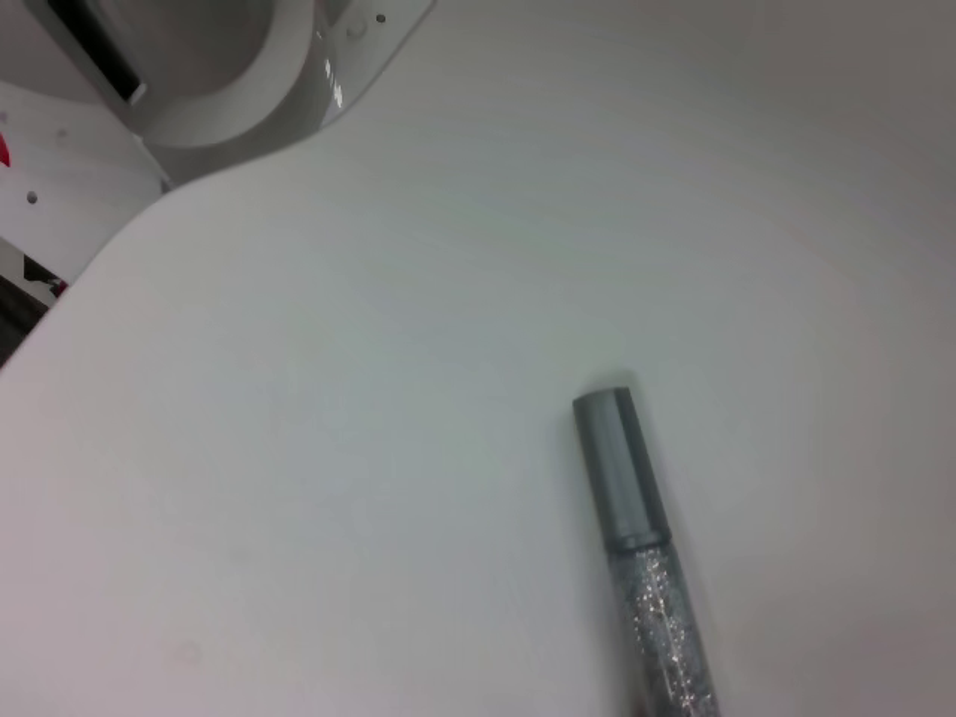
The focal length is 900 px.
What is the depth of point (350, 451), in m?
0.195
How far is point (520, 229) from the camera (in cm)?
20.5
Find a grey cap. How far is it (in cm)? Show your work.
Location: (629, 504)
Edge pixels: (600, 392), (640, 548)
Apparent size = √((640 - 600)² + (548 - 392)²) = 161 px
True size ≈ 3.3 cm
Distance = focal length × true size / apparent size = 900 × 3.3 / 161 = 18.4 cm
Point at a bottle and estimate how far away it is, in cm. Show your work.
Location: (643, 556)
Edge pixels: (611, 567), (674, 549)
Apparent size = √((674 - 611)² + (567 - 549)²) = 66 px
True size ≈ 1.3 cm
Distance = focal length × true size / apparent size = 900 × 1.3 / 66 = 17.7 cm
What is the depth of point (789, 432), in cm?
19.9
